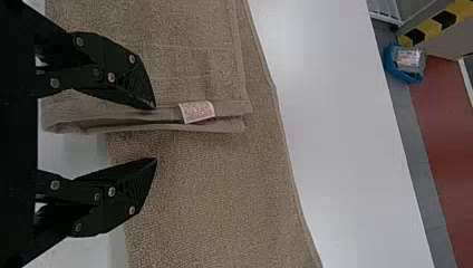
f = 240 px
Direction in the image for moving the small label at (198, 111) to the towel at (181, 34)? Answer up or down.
up
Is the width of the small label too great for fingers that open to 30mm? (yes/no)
No.
